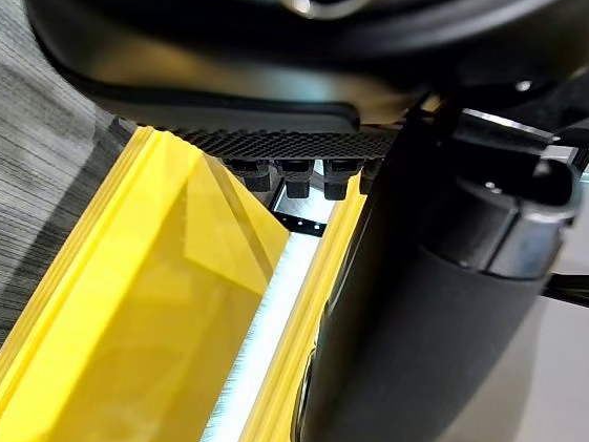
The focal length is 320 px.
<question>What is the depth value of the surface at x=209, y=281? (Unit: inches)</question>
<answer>26.4 inches</answer>
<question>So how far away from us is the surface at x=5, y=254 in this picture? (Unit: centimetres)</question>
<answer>57.6 centimetres</answer>
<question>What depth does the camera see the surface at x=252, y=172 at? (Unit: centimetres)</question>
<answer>15.2 centimetres</answer>
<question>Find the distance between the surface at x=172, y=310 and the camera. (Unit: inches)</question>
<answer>24.2 inches</answer>
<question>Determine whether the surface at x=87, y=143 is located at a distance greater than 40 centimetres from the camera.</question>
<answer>Yes</answer>
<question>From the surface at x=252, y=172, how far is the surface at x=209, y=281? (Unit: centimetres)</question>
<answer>56.0 centimetres</answer>
